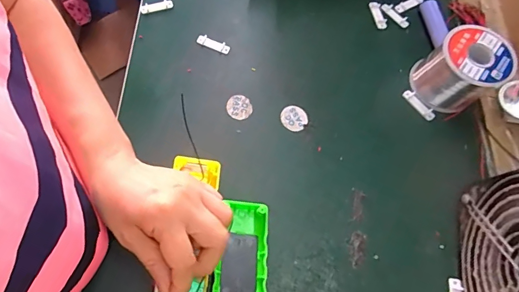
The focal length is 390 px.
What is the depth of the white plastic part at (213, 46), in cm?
43.1
